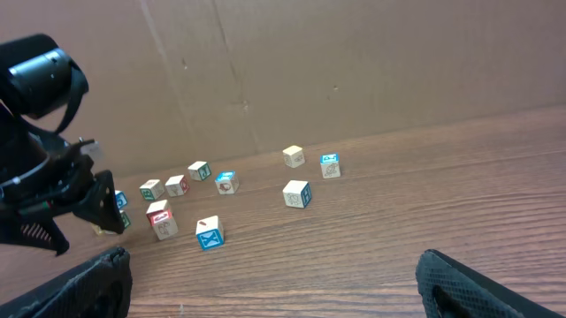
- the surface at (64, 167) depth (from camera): 12 inches
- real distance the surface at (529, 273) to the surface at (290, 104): 18 inches
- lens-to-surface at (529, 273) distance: 10 inches
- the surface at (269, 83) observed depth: 23 inches
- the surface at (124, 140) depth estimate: 28 inches
